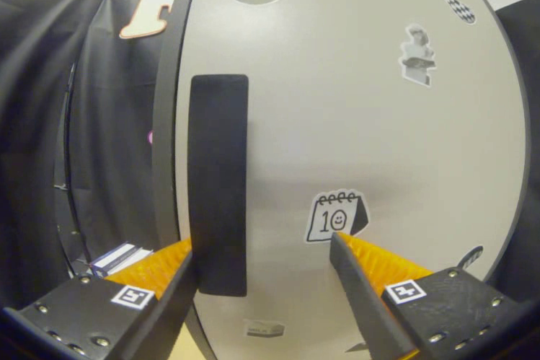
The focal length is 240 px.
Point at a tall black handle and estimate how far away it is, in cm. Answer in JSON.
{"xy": [218, 180], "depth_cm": 10.9}
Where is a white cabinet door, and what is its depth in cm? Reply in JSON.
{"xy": [352, 114], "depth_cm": 14.3}
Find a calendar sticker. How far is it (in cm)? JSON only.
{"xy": [336, 216], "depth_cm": 14.4}
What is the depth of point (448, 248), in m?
0.146
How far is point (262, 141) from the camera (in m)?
0.143
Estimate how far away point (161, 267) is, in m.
0.095
